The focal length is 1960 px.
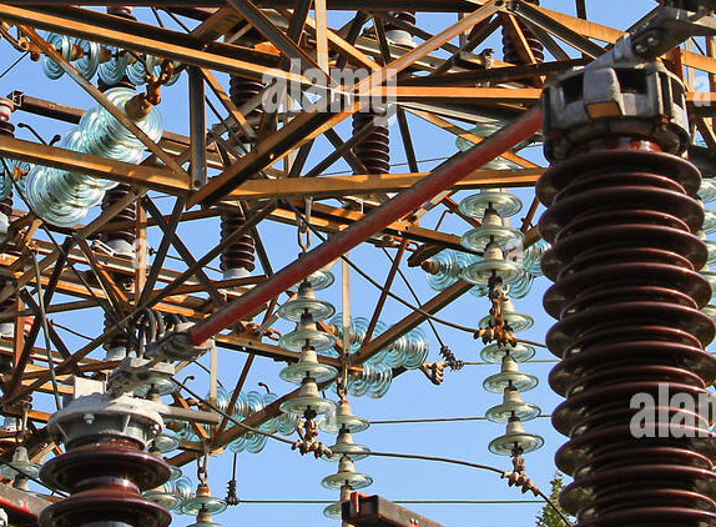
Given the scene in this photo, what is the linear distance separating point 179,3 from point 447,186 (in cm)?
206

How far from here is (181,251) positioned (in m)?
15.7

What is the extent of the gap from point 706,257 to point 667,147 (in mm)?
419

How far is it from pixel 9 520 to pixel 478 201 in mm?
7319

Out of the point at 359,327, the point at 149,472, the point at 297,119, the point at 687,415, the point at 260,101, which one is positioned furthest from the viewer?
the point at 359,327

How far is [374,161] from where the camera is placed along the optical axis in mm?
17840

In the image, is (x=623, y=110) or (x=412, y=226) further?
(x=412, y=226)

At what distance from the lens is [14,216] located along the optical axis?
63.2ft

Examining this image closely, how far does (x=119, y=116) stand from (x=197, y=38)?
94 cm

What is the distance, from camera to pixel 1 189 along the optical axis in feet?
61.7

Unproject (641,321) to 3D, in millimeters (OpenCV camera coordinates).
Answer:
(901, 183, 6273)

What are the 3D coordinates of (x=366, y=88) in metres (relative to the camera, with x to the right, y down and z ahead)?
(0.05, -1.09, 12.23)

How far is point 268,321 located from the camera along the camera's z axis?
19.5 meters

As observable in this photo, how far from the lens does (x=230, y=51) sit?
42.1 feet

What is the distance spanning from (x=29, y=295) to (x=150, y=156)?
3.47 m

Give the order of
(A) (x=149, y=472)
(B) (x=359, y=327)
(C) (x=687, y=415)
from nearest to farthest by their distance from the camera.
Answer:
(C) (x=687, y=415) → (A) (x=149, y=472) → (B) (x=359, y=327)

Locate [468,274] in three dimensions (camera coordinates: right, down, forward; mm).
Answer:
(826, 78, 14753)

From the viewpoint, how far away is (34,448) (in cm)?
2002

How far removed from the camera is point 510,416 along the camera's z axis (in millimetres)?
14582

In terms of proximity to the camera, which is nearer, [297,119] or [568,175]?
[568,175]

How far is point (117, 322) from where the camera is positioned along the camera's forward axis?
1848cm

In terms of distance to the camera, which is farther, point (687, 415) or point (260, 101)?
point (260, 101)

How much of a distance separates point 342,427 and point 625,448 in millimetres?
11320
